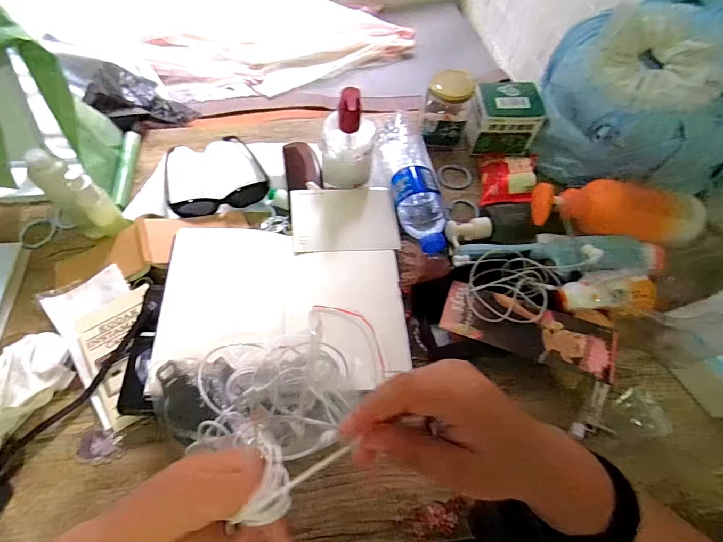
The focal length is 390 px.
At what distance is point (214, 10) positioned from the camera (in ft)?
3.118

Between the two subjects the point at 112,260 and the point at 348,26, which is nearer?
the point at 112,260

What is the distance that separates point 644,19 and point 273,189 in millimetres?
498

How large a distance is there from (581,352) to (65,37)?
3.751ft

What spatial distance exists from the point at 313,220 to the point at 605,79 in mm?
387

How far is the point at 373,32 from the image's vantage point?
1.028 metres

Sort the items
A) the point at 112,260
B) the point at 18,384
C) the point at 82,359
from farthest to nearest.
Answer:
the point at 112,260 → the point at 82,359 → the point at 18,384

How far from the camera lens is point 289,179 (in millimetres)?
556

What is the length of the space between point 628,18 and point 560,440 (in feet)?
1.594

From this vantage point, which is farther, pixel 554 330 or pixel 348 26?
pixel 348 26

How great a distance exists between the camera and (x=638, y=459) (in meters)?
0.445

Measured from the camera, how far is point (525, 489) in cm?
25.5

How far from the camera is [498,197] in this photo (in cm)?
56.4

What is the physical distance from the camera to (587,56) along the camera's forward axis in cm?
49.9

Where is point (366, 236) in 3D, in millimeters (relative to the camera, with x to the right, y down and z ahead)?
(4, -46, 521)

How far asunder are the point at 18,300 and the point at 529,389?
2.067ft

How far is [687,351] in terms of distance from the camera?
1.448 feet

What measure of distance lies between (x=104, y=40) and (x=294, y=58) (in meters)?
0.431

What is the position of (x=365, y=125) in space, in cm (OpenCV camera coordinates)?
(0.2, -19.8, 53.2)

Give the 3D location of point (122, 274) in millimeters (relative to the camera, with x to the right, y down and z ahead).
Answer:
(-298, 5, 463)

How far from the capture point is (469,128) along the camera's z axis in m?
0.605

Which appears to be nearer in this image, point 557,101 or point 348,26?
point 557,101

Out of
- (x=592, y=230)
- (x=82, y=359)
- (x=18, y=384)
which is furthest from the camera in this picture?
(x=592, y=230)
